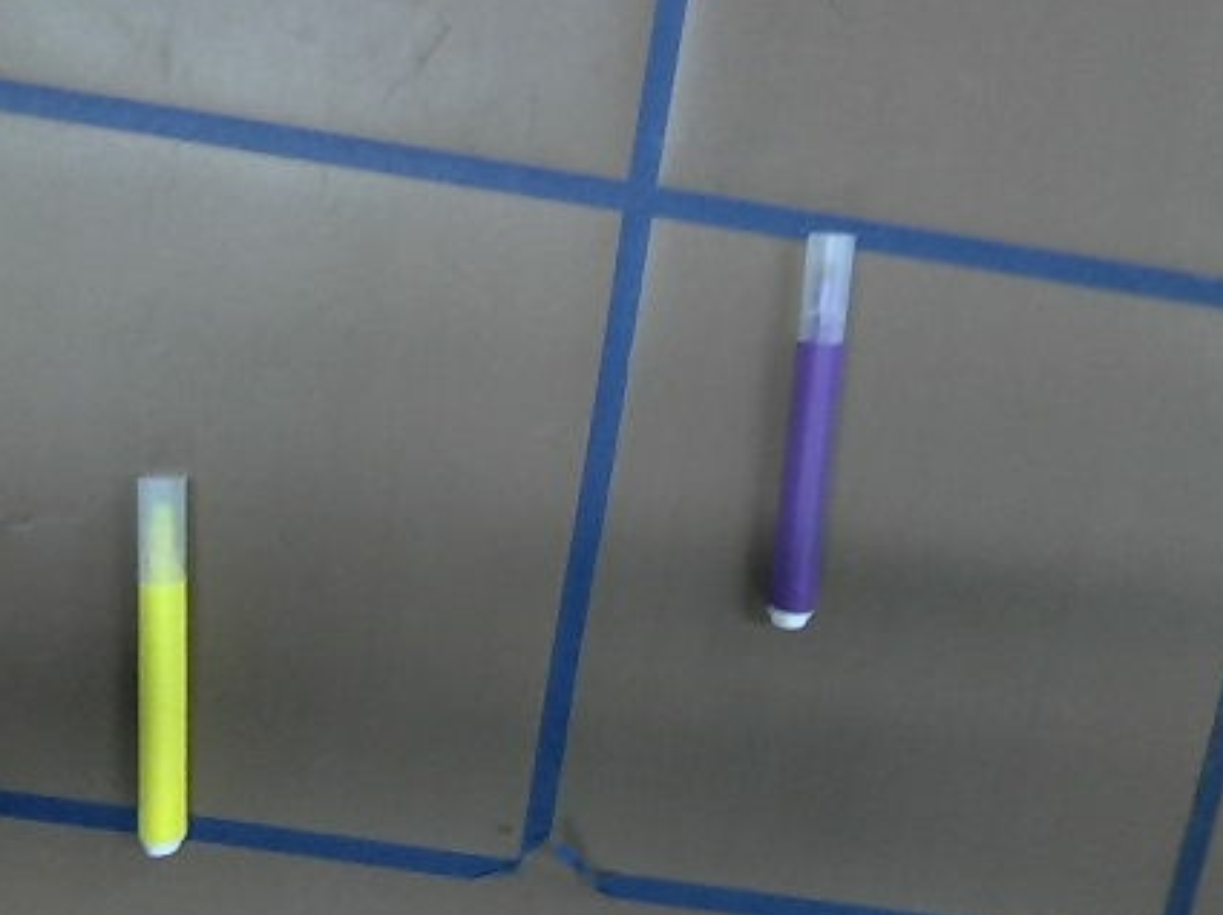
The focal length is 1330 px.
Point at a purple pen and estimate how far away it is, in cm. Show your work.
Location: (827, 248)
Edge pixels: (791, 629), (833, 234)
Size in the image = sqrt((833 - 791)^2 + (629 - 234)^2) = 397 px
Real size: about 13.3 cm
Depth = focal length * real size / size in the image = 1330 * 13.3 / 397 = 44.6 cm
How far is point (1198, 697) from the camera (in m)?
0.473
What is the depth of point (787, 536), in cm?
45.1
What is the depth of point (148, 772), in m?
0.457
